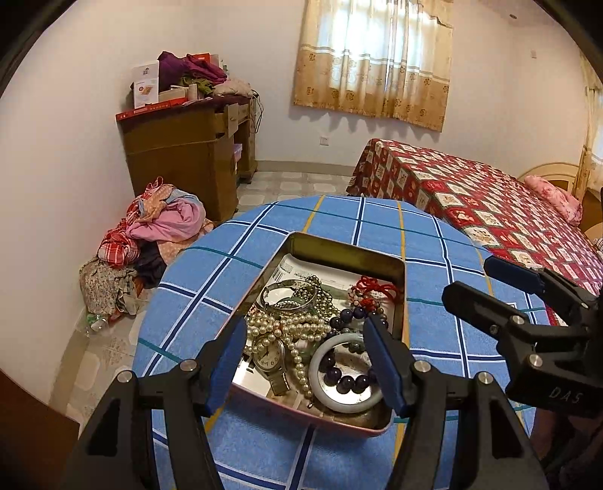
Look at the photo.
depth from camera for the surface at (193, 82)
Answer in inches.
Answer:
36.4 inches
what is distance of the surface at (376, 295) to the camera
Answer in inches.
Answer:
10.5 inches
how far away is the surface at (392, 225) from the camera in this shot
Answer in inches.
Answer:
15.2 inches
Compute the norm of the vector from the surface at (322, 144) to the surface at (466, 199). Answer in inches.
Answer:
68.6 inches
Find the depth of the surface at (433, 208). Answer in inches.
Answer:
24.4 inches
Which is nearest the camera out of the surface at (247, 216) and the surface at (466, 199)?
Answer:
The surface at (247, 216)
